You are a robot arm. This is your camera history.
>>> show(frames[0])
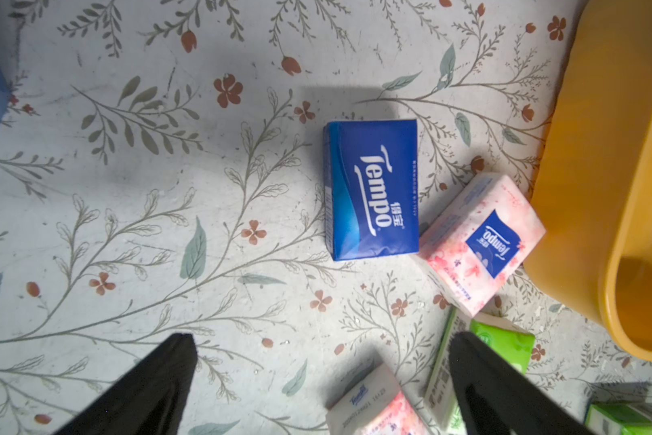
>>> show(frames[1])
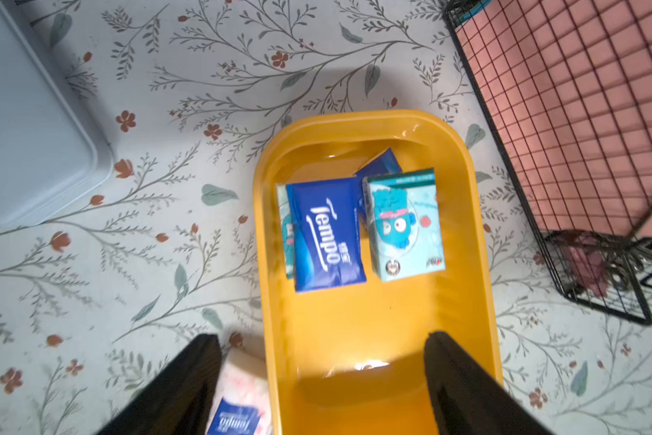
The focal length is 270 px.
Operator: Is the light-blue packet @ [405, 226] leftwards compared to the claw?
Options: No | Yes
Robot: No
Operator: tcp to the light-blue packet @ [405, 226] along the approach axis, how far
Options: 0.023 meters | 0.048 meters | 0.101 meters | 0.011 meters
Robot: 0.101 meters
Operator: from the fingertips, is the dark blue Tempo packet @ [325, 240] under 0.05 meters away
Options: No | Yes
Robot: No
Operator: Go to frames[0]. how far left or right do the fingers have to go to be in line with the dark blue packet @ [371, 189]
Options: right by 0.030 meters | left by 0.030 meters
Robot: right by 0.030 meters
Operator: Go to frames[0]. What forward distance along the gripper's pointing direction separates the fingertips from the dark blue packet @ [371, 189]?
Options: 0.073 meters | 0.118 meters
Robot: 0.073 meters
